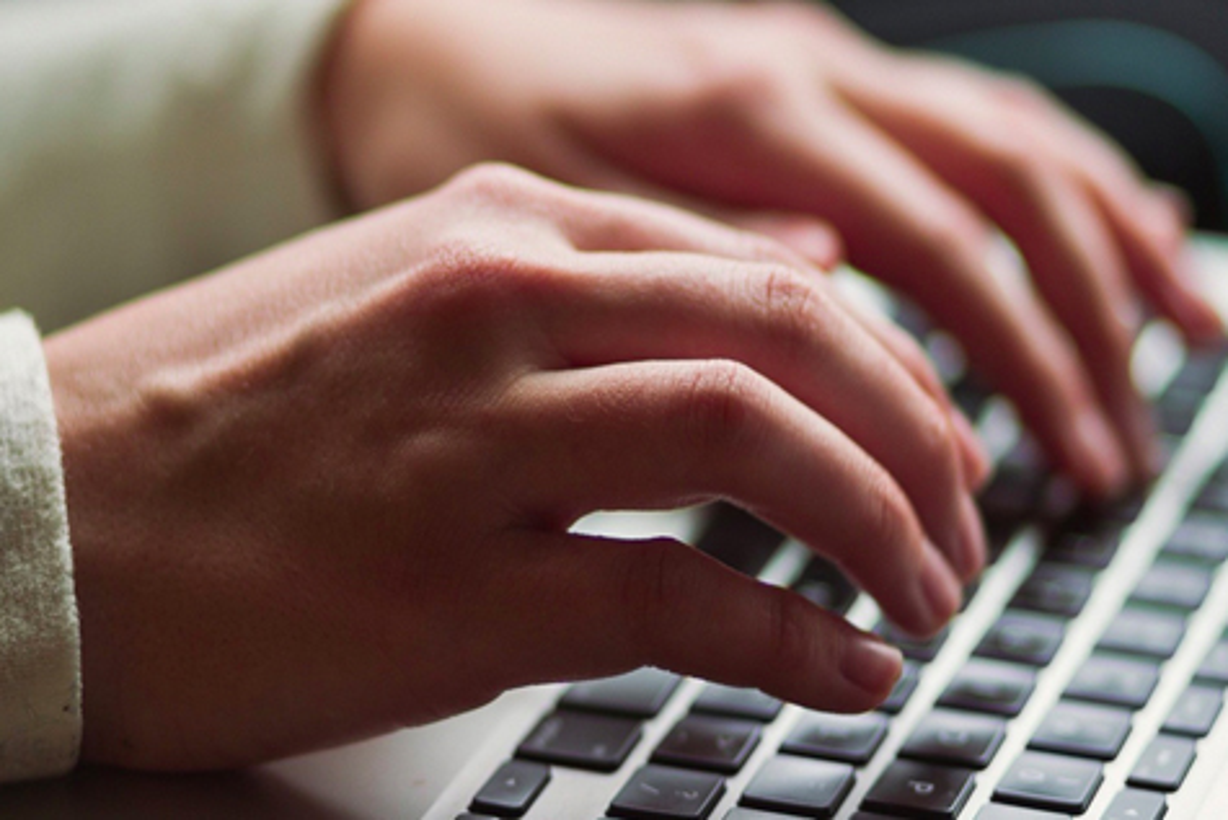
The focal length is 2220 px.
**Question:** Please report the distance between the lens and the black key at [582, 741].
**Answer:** ~298 mm

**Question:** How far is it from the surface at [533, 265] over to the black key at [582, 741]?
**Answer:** ~64 mm

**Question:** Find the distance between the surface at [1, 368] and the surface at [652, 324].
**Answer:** ~87 mm

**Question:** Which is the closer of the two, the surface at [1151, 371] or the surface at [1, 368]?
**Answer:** the surface at [1, 368]

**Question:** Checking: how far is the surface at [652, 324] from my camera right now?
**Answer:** ~296 mm

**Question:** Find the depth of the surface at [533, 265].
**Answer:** ~298 mm

